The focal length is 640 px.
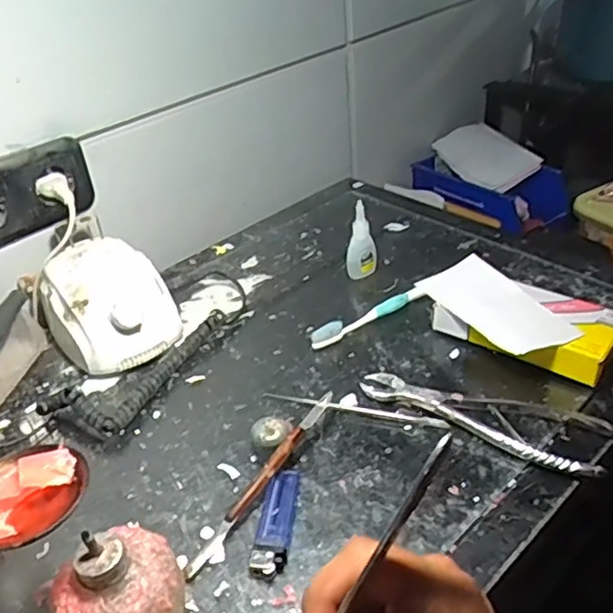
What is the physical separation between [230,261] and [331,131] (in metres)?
0.276

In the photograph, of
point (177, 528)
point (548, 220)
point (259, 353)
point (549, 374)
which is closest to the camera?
point (177, 528)

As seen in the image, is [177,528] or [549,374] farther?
[549,374]

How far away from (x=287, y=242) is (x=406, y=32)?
1.561 feet

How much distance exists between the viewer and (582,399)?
1.700 ft

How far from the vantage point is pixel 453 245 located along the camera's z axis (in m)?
0.720

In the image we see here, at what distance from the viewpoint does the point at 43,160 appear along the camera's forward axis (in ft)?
2.014

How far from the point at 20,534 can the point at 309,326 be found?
0.335 m

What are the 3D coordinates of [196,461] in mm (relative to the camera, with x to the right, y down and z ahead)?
(-87, 122, 501)

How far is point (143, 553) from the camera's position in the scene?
38.2 centimetres

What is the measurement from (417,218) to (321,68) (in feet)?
0.831

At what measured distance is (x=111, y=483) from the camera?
1.605ft

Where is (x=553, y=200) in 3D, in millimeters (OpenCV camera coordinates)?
(362, -155, 935)

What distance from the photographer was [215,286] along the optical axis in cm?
69.9

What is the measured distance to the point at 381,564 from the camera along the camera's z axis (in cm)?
26.7

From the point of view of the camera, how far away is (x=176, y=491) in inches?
18.93

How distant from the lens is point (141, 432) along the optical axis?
0.531 metres

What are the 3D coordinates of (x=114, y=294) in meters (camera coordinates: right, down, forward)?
(-0.172, -0.011, 0.573)

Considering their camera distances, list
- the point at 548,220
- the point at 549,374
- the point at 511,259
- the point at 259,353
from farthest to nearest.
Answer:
1. the point at 548,220
2. the point at 511,259
3. the point at 259,353
4. the point at 549,374

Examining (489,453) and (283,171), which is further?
(283,171)

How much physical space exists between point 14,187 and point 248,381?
29.2cm

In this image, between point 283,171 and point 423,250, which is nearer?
point 423,250

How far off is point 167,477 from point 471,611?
0.289 m
